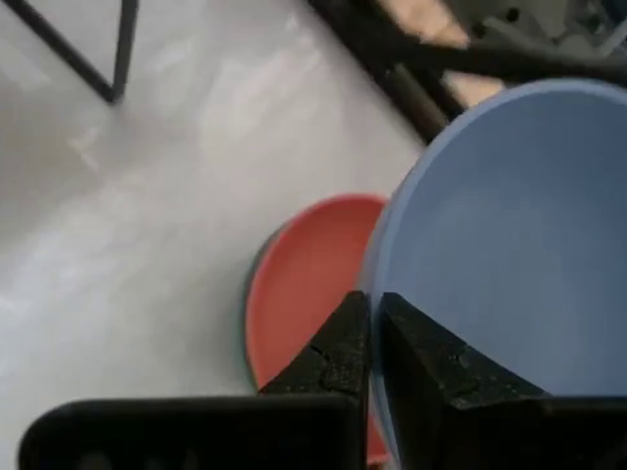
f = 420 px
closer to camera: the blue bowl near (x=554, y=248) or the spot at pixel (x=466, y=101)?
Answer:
blue bowl near (x=554, y=248)
